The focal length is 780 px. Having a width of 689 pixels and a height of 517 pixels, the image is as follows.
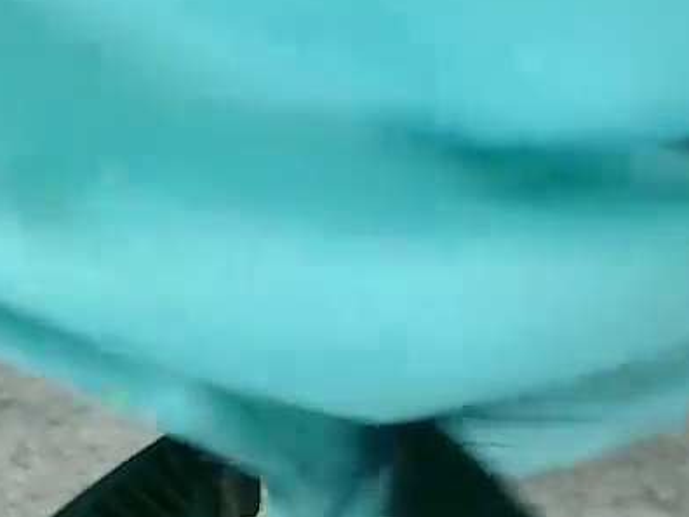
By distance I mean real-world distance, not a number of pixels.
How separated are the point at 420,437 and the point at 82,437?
0.196 feet

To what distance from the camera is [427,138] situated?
9.8cm

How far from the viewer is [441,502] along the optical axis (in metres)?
0.10

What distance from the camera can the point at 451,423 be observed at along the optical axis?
0.12 m

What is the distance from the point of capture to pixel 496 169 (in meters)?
0.10

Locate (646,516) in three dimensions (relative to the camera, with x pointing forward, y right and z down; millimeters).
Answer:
(133, 51, 43)

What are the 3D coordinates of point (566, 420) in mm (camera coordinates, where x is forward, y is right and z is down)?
(115, 32, 24)

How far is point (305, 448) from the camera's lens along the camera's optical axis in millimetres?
115

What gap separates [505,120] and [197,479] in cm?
6.4

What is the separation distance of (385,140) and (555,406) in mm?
47

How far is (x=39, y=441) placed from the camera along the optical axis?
0.14m

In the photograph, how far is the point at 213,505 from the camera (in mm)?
113

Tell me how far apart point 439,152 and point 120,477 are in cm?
6.1

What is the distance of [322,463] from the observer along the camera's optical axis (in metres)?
0.11

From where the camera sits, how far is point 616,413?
11.4 cm

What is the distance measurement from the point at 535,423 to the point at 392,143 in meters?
0.05

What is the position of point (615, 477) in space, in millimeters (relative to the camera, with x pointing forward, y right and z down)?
(128, 44, 36)
